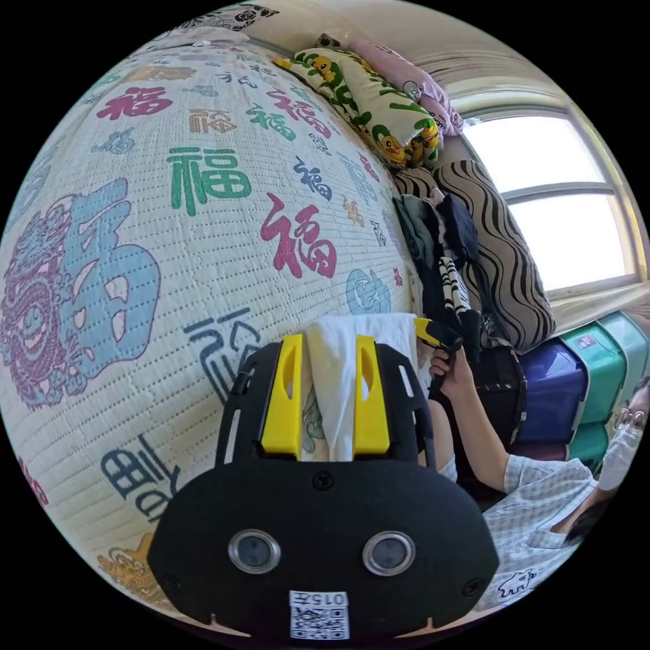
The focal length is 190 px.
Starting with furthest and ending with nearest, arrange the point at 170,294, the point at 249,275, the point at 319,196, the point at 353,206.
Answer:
the point at 353,206, the point at 319,196, the point at 249,275, the point at 170,294

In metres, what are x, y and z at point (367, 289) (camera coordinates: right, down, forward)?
(0.073, -0.082, 0.363)

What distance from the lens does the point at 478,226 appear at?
743mm

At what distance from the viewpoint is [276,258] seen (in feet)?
0.708

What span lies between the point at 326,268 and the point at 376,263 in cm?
18.1

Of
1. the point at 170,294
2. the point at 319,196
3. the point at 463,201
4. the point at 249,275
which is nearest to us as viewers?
the point at 170,294

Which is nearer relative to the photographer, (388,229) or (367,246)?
(367,246)

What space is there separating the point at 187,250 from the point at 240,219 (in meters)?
0.074

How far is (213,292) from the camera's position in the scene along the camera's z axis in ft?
0.516

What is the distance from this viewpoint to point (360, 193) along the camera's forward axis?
43.0cm

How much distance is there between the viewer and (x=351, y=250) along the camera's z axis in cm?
34.2

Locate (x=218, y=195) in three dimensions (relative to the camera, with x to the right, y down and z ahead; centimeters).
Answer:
(-12.7, -15.4, 16.0)

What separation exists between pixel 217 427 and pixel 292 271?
0.194m

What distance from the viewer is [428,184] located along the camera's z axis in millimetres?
787

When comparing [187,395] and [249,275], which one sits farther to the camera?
[249,275]

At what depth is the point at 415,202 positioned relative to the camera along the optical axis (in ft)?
2.127

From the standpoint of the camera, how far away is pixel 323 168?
1.062ft

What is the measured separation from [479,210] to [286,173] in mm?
1080

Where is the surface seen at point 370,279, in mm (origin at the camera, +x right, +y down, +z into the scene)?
(84, -107, 378)

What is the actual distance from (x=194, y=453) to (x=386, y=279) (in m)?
0.470

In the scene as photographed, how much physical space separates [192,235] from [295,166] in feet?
0.792

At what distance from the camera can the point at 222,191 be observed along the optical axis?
0.164 m

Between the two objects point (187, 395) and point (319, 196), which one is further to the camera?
point (319, 196)
